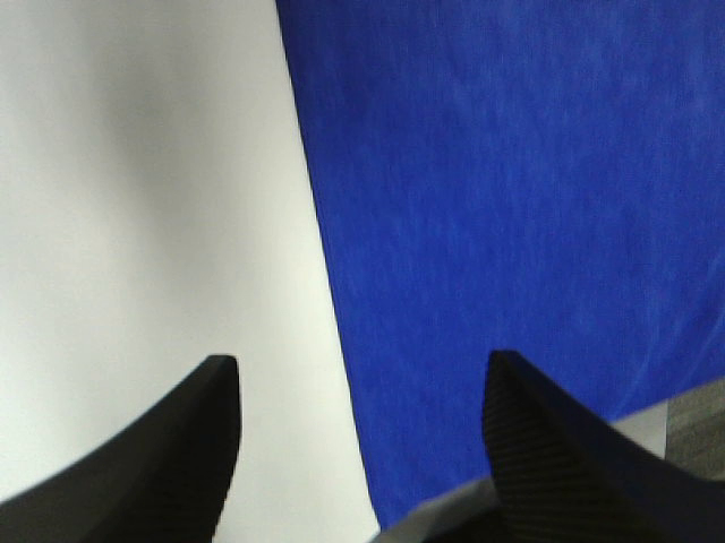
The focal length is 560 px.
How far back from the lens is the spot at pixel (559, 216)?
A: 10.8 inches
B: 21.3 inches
A

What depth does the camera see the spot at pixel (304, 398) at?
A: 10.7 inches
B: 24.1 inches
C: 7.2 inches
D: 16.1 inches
A

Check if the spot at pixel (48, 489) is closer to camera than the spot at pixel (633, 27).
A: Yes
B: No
A

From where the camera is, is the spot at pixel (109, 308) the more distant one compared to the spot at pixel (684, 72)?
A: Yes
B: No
B

